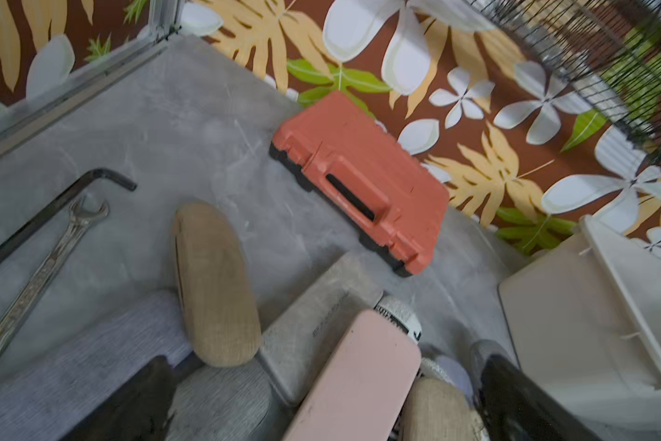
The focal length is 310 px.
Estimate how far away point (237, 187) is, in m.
0.396
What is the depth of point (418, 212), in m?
0.462
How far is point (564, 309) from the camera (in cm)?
45.0
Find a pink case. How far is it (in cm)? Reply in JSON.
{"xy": [335, 436], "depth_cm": 24.7}
